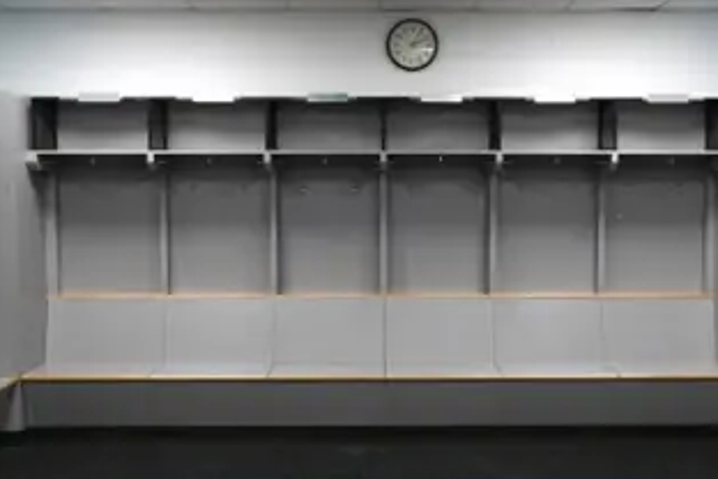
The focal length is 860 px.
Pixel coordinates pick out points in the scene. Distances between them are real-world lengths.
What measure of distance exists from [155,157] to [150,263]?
2.50 ft

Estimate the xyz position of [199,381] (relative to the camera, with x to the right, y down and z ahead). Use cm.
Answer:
(-96, 85, 516)

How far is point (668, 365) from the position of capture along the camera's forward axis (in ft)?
18.2

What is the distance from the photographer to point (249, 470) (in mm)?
4583

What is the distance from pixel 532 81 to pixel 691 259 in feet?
5.21

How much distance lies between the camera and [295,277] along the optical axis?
5767mm

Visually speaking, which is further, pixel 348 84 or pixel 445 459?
pixel 348 84

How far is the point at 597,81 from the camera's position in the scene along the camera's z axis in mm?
5701

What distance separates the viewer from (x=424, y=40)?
563cm

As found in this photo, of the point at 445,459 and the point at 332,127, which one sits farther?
the point at 332,127

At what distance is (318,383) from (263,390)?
34 centimetres

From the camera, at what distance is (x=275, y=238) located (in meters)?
5.64

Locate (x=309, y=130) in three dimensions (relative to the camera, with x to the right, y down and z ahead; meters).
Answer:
(-0.33, -0.72, 5.63)

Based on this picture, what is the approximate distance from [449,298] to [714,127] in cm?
200

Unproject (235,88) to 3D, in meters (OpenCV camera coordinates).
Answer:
(-0.81, -0.99, 5.67)

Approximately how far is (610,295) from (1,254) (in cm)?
386

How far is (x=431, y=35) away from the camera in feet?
18.5

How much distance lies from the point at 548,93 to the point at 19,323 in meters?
3.64

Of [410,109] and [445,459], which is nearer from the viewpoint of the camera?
[445,459]

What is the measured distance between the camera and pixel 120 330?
5.59m

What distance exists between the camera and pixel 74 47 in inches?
221
